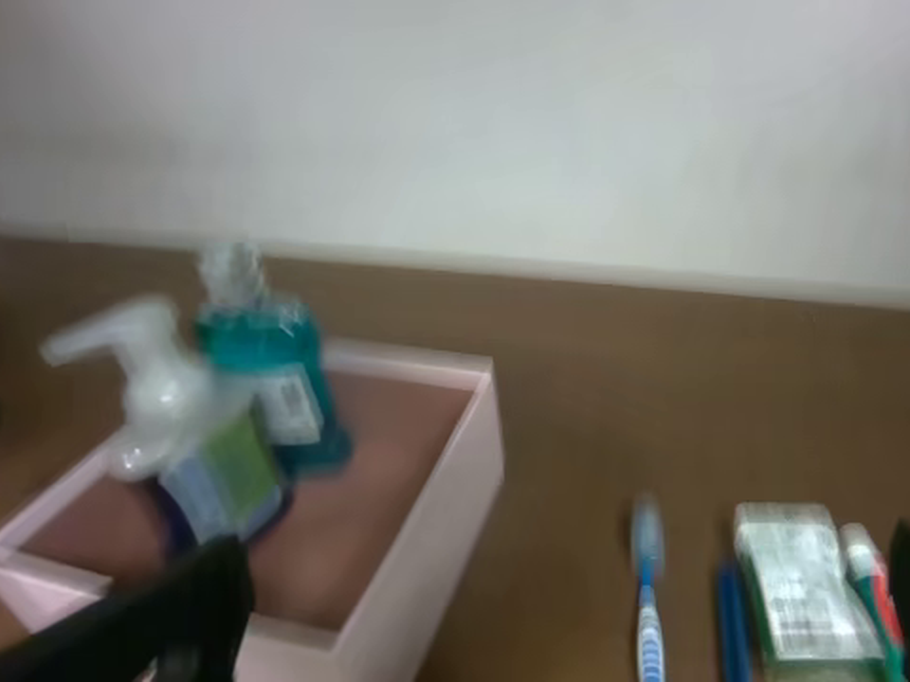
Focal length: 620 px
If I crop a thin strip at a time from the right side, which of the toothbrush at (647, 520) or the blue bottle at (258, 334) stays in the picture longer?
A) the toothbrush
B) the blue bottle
B)
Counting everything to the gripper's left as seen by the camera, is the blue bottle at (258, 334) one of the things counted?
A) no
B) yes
B)
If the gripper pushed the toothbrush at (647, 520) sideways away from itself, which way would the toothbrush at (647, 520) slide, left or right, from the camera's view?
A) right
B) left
A)
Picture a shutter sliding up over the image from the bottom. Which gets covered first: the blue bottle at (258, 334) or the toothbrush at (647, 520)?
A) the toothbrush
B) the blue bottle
A)
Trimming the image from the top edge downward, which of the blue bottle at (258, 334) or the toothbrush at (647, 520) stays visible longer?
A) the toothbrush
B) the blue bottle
A)
